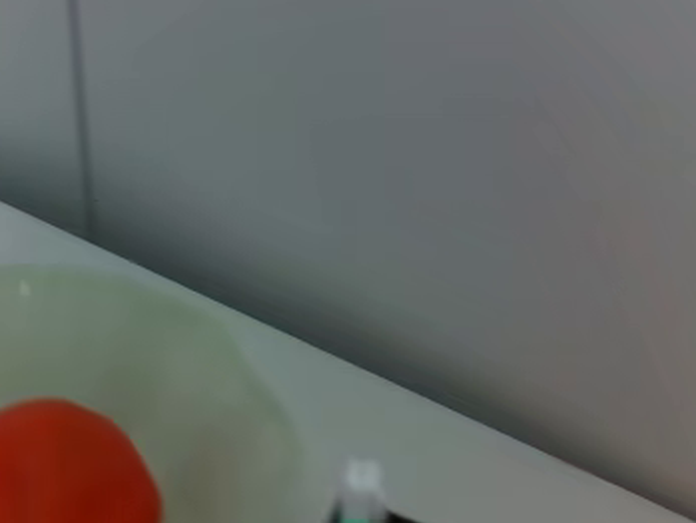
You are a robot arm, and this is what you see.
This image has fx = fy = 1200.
What's the distance to point (8, 52) from the camera position? Give it in cm.
=> 58.4 cm
Give me the depth of point (18, 90). Give it in cm.
=> 59.6 cm
which is nearer, point (545, 284) or point (665, 40)
=> point (665, 40)
Which is closer to the camera if you compare point (579, 70) and point (66, 252)?
=> point (579, 70)
Tell me the distance between point (8, 52) and point (545, 284). Give it in cm.
=> 28.3 cm
